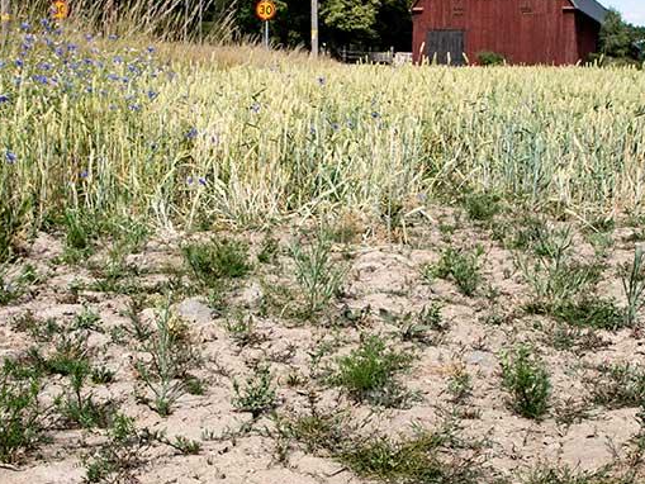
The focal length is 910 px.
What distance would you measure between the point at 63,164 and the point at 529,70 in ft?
34.2

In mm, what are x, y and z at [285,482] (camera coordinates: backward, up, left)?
(-2437, -653, 100)

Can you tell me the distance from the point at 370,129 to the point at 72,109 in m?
1.83

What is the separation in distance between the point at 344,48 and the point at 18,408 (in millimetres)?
47331

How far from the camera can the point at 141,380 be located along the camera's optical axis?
2.99 m

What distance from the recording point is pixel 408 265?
13.9ft

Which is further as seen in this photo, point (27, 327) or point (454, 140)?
point (454, 140)

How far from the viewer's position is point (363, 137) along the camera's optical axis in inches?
231

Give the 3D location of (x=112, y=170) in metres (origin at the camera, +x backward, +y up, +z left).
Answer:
(-4.97, 0.38, 1.14)

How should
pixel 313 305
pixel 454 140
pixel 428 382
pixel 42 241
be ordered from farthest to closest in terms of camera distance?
1. pixel 454 140
2. pixel 42 241
3. pixel 313 305
4. pixel 428 382

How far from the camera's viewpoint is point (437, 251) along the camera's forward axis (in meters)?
4.44

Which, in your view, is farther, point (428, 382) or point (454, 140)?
point (454, 140)

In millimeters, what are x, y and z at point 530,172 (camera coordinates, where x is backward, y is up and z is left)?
(-5495, 410, -1246)

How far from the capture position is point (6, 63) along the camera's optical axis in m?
5.87

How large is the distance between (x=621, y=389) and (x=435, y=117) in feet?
14.9

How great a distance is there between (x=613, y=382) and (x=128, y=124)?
3.60 metres

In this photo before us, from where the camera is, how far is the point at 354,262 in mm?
4256

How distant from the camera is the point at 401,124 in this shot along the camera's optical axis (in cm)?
644

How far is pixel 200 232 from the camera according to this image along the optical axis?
4.71 meters

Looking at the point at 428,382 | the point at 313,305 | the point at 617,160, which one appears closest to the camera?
the point at 428,382

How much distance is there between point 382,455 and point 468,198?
2951 mm

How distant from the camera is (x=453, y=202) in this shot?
5385 mm

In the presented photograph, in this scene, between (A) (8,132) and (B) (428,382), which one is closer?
(B) (428,382)
